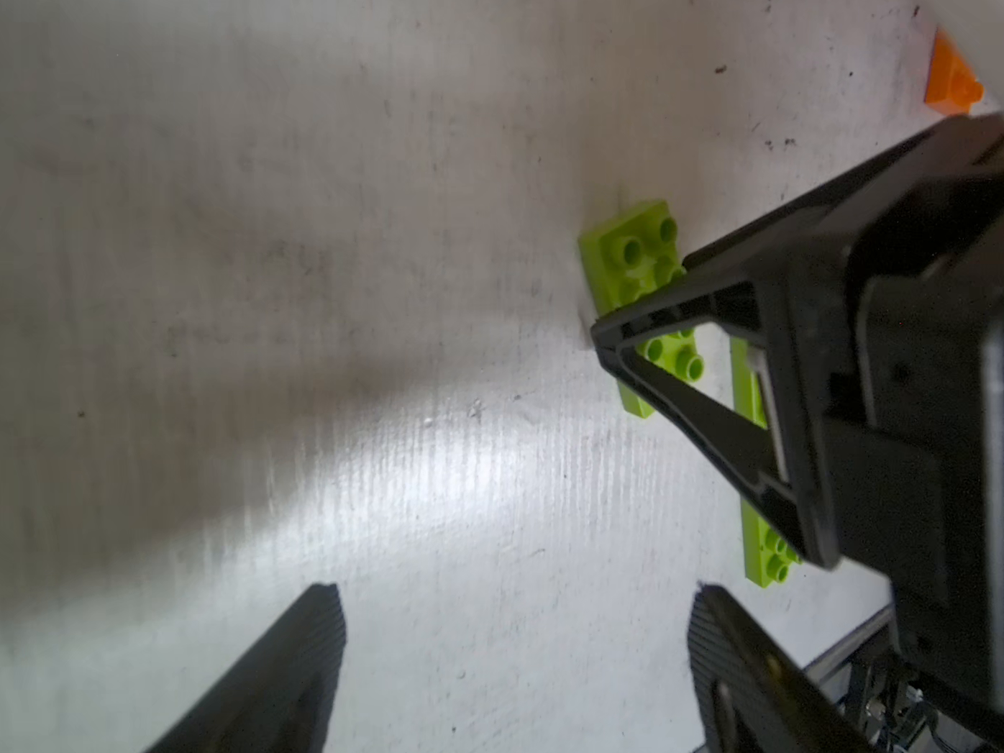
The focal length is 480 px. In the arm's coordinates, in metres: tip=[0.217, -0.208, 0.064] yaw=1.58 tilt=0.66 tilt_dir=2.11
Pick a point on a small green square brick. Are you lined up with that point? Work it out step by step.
Small green square brick: pixel (632, 262)
Spot straight below the gripper: (418, 503)
Offset right in the picture ≈ 0.068 m
Offset up in the picture ≈ 0.062 m
Picture right, in the arm's axes = (cos(yaw), sin(yaw)) = (cos(1.58), sin(1.58)) = (-0.009, 1.000)
Picture up, in the arm's axes = (-sin(yaw), cos(yaw)) = (-1.000, -0.009)
Move = offset right · picture right + offset up · picture up = 0.068 · (-0.009, 1.000) + 0.062 · (-1.000, -0.009) = (-0.063, 0.067) m
Goal = tip + move = (0.217, -0.208) + (-0.063, 0.067) = (0.154, -0.141) m
Distance to move = √((-0.063)² + 0.067²) = 0.092 m
Lined up (within 0.02 m)? 0.092 ≥ 0.02, so no
